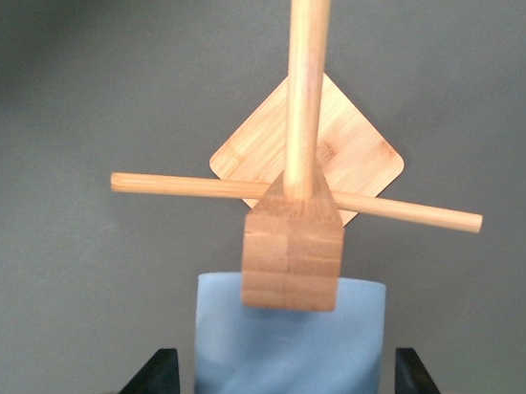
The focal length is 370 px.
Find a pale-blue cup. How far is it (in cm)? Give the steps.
Location: (287, 378)
Endpoints: (195, 365), (379, 370)
Size in pixels = sqrt((379 - 195)^2 + (370 - 365)^2) = 184 px
True size: about 6.7 cm
Depth = focal length * true size / size in pixels = 370 * 6.7 / 184 = 13.5 cm
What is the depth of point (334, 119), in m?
0.406
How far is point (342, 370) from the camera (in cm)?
12.8
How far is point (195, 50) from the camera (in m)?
0.399
